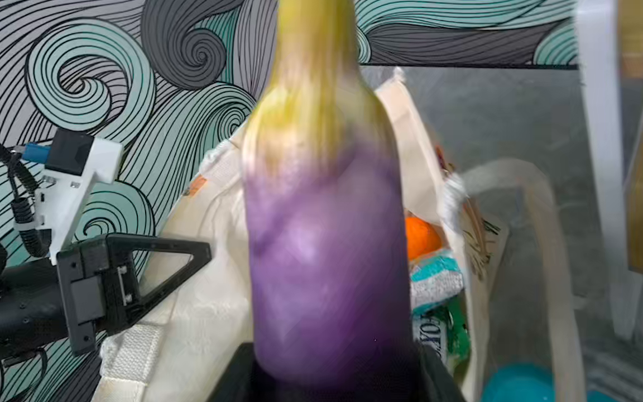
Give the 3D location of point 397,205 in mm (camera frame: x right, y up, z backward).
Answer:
(16, 0, -79)

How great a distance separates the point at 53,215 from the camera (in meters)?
0.290

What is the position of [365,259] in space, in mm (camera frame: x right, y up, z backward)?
(9, -10, -74)

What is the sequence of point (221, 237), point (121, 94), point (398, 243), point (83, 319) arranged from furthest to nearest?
1. point (121, 94)
2. point (221, 237)
3. point (83, 319)
4. point (398, 243)

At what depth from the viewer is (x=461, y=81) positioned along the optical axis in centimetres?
62.4

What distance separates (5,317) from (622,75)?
0.364 meters

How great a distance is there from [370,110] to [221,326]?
0.992 feet

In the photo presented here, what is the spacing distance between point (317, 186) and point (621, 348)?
0.424 metres

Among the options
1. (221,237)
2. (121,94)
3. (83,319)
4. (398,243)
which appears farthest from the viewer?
(121,94)

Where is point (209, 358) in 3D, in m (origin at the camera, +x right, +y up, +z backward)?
(-0.089, -0.116, -0.324)

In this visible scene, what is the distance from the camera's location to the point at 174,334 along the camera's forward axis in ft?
1.059

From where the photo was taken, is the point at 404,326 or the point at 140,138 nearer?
the point at 404,326

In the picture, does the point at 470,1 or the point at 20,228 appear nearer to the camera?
the point at 20,228

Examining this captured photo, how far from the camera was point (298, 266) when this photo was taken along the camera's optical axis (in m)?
0.073

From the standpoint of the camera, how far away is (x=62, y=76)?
548 millimetres

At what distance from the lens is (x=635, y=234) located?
0.252 metres

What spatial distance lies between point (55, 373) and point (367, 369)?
2.470 ft

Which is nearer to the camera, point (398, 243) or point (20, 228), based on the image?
point (398, 243)

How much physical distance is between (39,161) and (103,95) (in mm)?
354

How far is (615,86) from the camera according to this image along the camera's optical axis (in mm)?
138

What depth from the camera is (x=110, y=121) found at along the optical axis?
60.7 centimetres

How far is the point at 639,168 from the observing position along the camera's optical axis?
0.269 metres
